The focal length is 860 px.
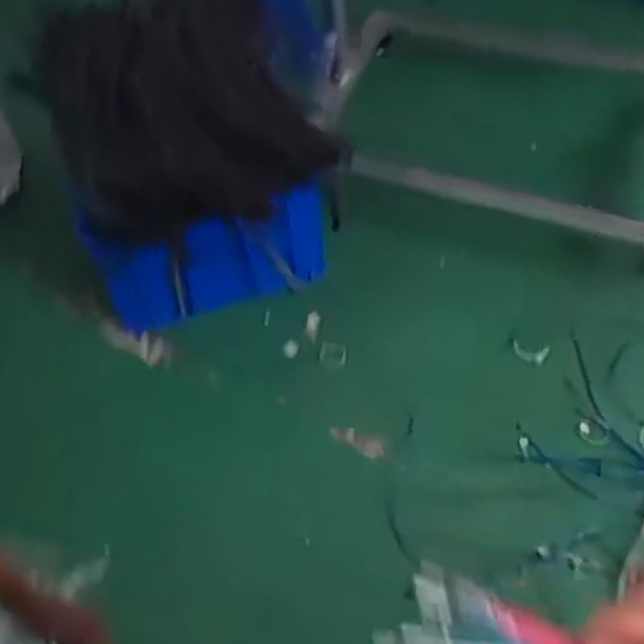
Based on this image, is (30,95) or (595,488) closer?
(595,488)

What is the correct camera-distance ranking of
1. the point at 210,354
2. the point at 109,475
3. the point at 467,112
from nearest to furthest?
1. the point at 109,475
2. the point at 210,354
3. the point at 467,112

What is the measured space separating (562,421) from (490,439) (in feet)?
0.42

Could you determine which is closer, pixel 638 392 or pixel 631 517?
pixel 631 517

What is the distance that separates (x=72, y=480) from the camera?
1.28 metres

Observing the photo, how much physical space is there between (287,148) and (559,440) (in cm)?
70.4

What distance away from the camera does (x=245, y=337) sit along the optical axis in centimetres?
163.7

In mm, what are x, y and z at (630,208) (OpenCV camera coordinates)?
(713, -263, 2008)

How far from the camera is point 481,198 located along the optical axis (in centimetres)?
173.4

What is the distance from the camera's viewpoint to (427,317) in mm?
1632

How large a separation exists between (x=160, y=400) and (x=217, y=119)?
20.61 inches

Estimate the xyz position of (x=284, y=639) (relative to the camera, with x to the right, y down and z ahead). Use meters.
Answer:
(-0.057, 0.475, 1.285)

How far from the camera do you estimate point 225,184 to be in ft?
4.83

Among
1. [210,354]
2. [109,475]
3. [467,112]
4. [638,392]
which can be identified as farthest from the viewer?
[467,112]

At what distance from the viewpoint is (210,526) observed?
1.31 metres

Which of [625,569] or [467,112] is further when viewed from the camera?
[467,112]

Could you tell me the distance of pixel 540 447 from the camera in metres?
1.45

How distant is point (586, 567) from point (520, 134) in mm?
1005

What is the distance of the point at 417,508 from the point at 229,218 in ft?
1.86

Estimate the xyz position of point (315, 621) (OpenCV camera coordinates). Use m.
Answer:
(-0.010, 0.451, 1.296)

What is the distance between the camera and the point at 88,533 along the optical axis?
4.232ft

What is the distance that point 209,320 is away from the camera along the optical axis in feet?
5.28

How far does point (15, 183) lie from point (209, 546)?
1037mm
